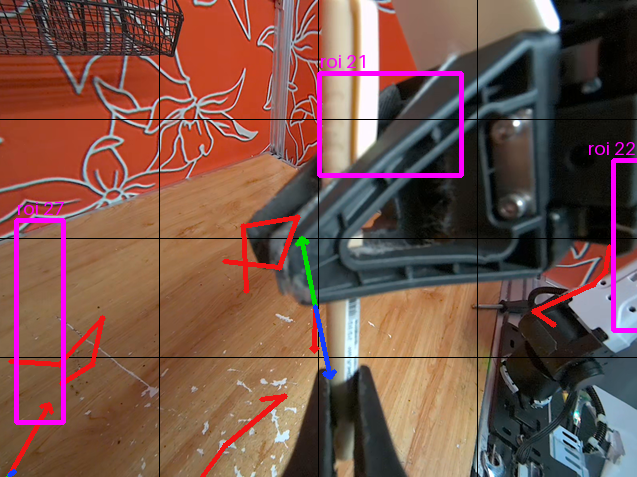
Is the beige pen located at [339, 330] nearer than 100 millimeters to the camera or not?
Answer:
yes
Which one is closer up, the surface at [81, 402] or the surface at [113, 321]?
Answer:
the surface at [81, 402]
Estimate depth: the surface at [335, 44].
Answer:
63 millimeters
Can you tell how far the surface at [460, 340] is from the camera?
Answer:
433 millimeters
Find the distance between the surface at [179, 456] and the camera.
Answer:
293 millimeters
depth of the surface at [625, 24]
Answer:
57 millimeters
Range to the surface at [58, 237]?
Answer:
482 millimeters
